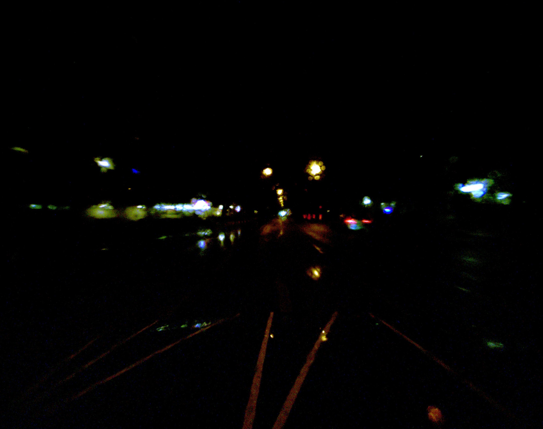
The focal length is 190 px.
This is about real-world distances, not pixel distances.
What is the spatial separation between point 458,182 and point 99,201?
58.5 m

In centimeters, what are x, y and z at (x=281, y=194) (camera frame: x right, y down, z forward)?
(286, -728, 6355)

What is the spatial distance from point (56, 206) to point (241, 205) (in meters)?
25.7

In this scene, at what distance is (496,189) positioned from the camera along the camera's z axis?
32391 mm

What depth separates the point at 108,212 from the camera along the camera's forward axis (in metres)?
28.0

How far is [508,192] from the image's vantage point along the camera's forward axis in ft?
104

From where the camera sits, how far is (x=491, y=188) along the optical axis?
107 ft

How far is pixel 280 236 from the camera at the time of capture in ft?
50.9

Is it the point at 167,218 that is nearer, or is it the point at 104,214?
the point at 104,214

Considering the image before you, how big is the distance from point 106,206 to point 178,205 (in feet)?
31.7

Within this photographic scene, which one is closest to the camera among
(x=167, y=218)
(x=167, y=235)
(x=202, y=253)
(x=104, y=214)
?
(x=202, y=253)

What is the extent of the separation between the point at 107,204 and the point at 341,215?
45.9 metres

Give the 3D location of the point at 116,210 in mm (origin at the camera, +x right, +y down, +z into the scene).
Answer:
(-23862, -938, 29194)

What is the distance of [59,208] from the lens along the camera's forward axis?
23575mm

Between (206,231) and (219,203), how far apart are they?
62.5 feet

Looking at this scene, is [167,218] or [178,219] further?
[167,218]

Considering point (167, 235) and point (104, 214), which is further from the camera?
point (104, 214)

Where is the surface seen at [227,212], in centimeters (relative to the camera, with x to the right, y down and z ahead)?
(-790, -63, 3313)

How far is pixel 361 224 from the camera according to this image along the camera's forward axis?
46.8 ft

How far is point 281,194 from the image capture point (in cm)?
6337

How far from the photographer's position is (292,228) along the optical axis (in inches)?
980

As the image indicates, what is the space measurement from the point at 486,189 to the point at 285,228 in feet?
119

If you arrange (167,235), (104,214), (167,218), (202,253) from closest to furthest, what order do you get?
1. (202,253)
2. (167,235)
3. (104,214)
4. (167,218)
